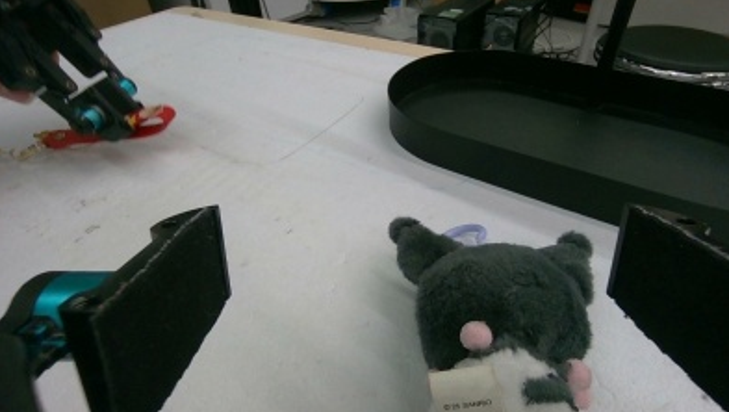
The distance between the lens and the spot at (403, 51) is 493 mm.
Of the spot at (548, 288) and the spot at (410, 160), the camera is closer to the spot at (548, 288).
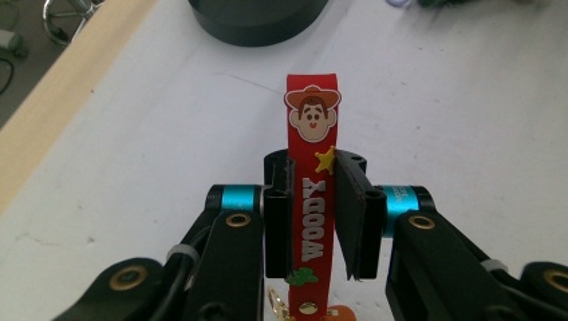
The distance between the lens and the spot at (493, 48) is 268 mm.
Of the spot at (277, 213) and the spot at (73, 233), the camera is closer to the spot at (277, 213).
